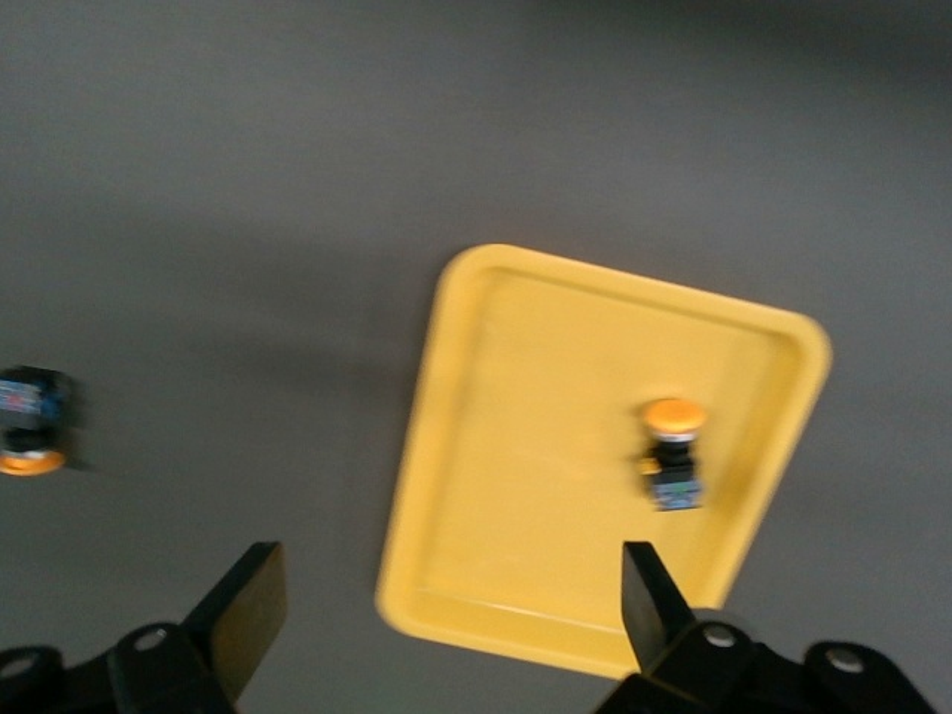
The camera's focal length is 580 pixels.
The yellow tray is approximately 10.5 inches in width.
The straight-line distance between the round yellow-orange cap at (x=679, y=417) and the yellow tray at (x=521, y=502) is 5.6 inches.
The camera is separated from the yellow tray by 18.1 inches.
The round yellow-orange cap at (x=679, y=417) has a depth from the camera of 15.9 inches.
